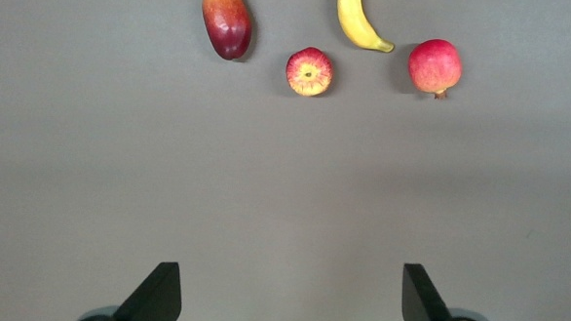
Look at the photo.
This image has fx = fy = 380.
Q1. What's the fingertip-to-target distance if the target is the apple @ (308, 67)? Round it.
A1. Estimated at 42 centimeters.

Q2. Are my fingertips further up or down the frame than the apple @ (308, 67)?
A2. In the frame, the fingertips appear further down.

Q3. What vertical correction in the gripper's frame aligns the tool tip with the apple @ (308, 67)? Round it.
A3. In gripper coordinates, the vertical correction needed to align with the apple @ (308, 67) is 13 centimeters up.

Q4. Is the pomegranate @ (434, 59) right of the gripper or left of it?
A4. Right!

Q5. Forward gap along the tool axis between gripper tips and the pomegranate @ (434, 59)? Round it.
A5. Estimated 38 centimeters.

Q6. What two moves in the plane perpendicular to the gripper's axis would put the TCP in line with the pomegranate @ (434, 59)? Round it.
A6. You'd move 18 centimeters to the right and 14 centimeters up.

